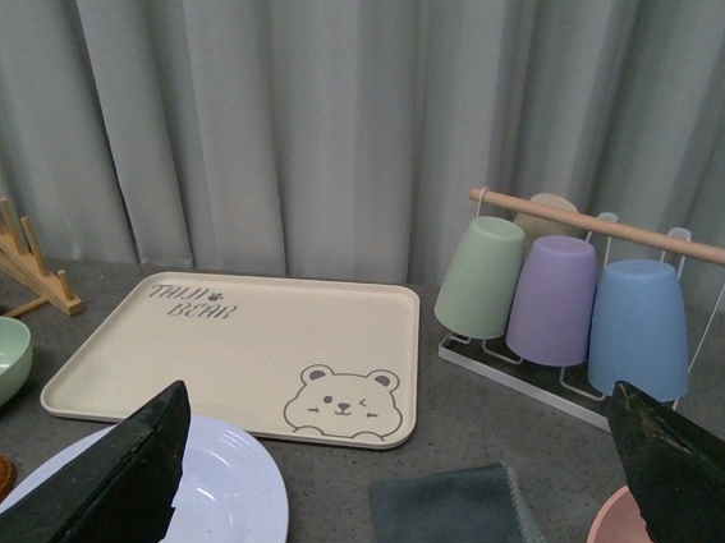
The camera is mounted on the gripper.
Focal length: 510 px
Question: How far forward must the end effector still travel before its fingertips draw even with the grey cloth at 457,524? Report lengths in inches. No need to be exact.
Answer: 7 inches

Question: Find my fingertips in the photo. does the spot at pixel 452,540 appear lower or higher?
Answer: lower

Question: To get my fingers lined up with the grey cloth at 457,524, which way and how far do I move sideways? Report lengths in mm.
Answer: right 76 millimetres

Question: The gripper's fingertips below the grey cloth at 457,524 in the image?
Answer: no

